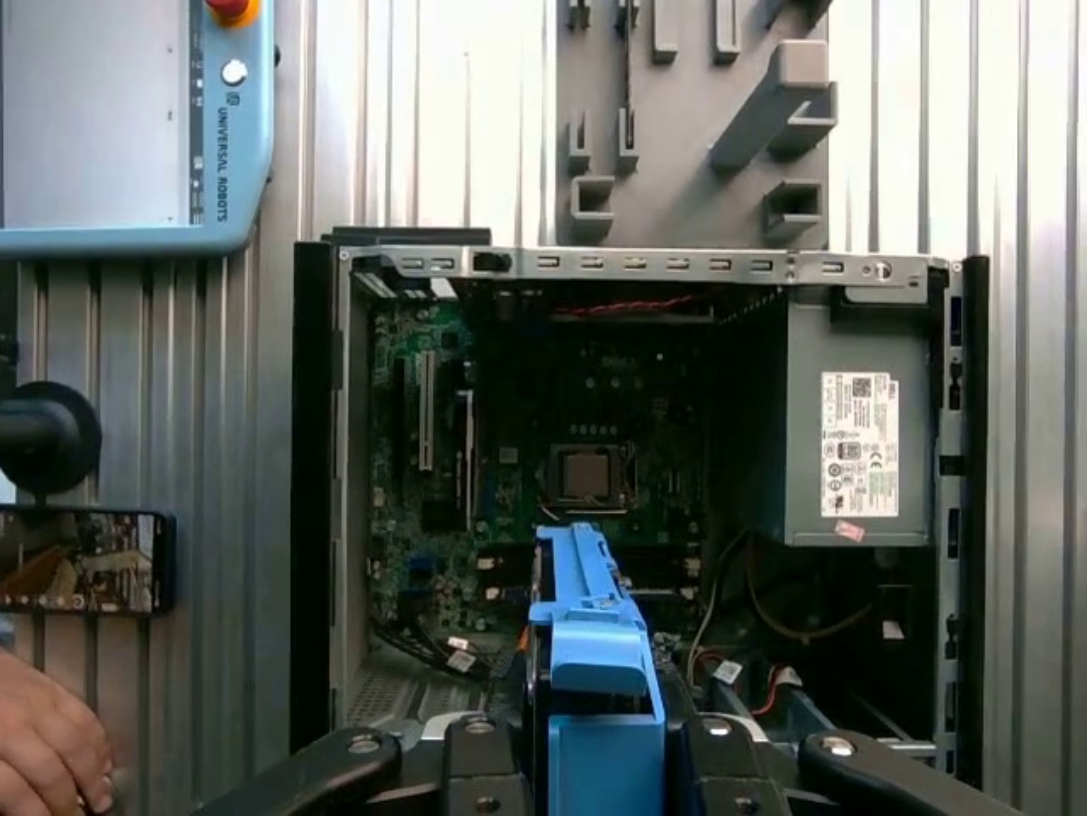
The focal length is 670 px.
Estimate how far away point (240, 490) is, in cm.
50.4
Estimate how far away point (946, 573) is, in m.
0.349
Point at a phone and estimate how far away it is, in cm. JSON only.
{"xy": [70, 560], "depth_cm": 48.9}
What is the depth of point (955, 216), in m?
0.518
